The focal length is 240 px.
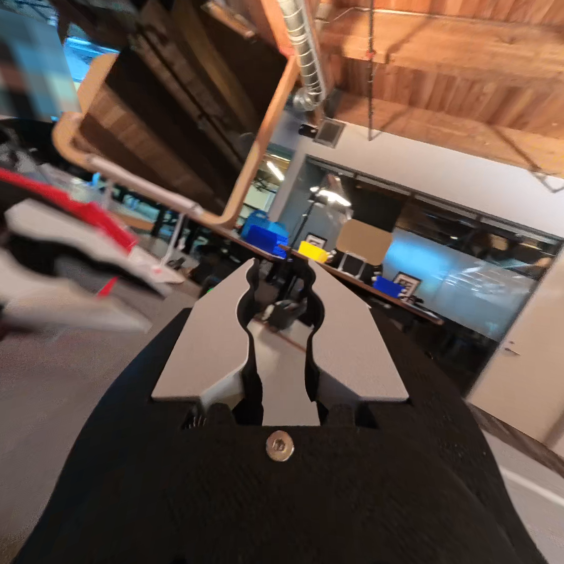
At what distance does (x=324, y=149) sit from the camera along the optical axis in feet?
12.923

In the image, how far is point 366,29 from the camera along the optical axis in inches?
97.10

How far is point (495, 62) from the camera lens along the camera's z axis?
83.12 inches

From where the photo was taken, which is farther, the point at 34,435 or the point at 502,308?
the point at 502,308

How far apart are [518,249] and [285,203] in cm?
340.8

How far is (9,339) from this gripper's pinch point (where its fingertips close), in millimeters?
253

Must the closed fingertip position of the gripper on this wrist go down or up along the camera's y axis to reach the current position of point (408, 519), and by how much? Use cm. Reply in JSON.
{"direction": "down", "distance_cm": 5.4}

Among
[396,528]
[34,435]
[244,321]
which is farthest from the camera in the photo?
[34,435]

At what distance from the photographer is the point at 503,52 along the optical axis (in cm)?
209.2

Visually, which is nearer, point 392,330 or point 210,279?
point 392,330

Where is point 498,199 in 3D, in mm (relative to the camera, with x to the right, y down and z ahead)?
(2893, -1107, 3169)

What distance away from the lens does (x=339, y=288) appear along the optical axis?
0.348 ft

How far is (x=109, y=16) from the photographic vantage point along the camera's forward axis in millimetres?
3626

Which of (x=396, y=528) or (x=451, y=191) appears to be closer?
(x=396, y=528)

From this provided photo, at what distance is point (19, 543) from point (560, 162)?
4732 millimetres

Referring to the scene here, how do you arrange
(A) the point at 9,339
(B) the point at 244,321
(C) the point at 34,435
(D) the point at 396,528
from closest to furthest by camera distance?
(D) the point at 396,528 < (B) the point at 244,321 < (C) the point at 34,435 < (A) the point at 9,339

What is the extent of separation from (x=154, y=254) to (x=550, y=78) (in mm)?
3360

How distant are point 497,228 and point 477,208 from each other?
1.249 ft

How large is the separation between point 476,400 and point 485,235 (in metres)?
2.285

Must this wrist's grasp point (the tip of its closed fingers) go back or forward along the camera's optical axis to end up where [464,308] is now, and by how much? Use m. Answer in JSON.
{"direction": "forward", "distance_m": 3.195}

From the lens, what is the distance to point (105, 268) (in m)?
0.161

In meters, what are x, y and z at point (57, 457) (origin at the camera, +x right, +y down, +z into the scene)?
(-0.138, 0.108, 0.146)

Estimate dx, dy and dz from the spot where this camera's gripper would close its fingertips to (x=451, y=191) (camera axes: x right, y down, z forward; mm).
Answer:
(2400, -1268, 3194)

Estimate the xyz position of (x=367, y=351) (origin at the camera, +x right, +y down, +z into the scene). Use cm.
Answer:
(2.8, 2.2, 7.6)

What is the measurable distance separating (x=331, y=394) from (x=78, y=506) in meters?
0.059

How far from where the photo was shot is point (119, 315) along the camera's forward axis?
0.142m

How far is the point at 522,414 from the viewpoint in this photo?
3087mm
